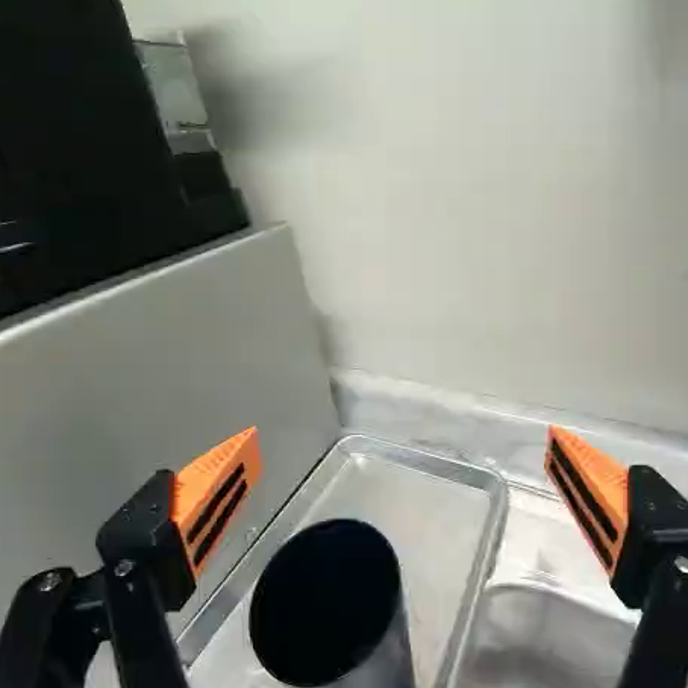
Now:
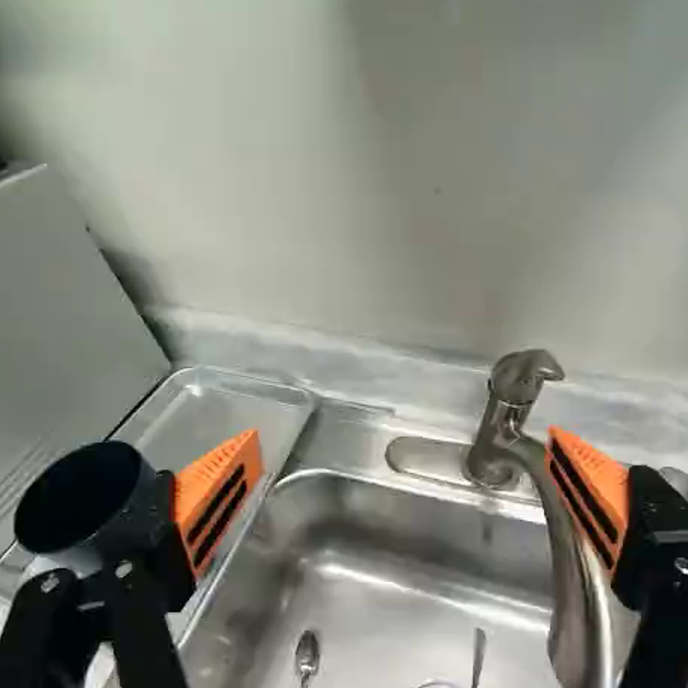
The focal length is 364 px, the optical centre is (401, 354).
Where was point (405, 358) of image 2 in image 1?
[632, 440]
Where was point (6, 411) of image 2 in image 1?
hidden
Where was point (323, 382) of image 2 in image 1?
[509, 462]
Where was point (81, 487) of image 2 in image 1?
[302, 580]
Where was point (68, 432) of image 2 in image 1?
[256, 500]
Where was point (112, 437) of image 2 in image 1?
[286, 508]
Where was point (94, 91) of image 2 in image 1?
[330, 159]
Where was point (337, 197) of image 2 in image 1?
[579, 248]
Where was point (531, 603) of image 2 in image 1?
out of view
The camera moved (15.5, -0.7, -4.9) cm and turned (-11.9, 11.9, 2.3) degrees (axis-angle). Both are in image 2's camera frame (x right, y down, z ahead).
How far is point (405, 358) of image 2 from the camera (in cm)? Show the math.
Match in image 1: (632, 440)
Lens distortion: small
Corrected for the turn = (632, 440) rotated by (11.9, -11.9, -2.3) degrees = (535, 351)
Shift in x = 535 - 405 = 130 px
Pixels from centre = 535 - 401 = 134 px
Depth = (focal length * move right - pixels from centre * move ahead) / shift = (364 * 15.5 - 134 * (-4.9)) / 130 = (5642 - (-656.6)) / 130 = 6298.6 / 130 = 48.5 cm
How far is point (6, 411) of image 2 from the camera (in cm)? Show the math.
Match in image 1: hidden, so can't triangulate
Estimated depth: about 33.5 cm
